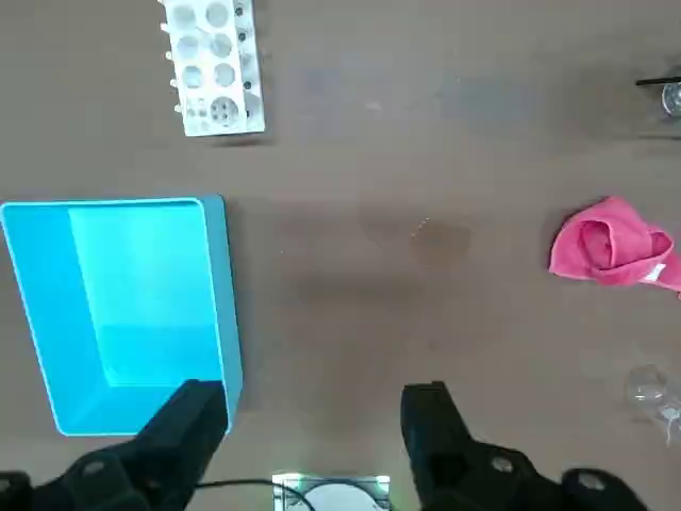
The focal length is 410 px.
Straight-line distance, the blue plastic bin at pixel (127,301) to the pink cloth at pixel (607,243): 0.676 m.
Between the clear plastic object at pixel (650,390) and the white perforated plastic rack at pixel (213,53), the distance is 0.766 m.
